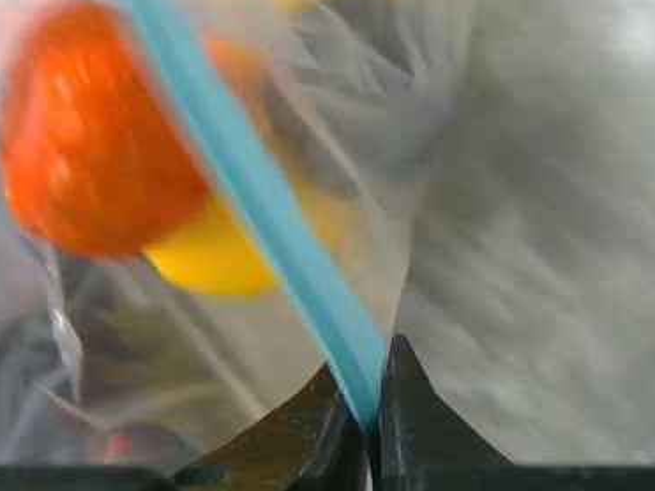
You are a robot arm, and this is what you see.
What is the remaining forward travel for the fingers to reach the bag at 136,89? Approx. 0.074 metres
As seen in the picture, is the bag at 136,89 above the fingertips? Yes
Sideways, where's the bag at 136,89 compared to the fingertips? 0.067 metres left
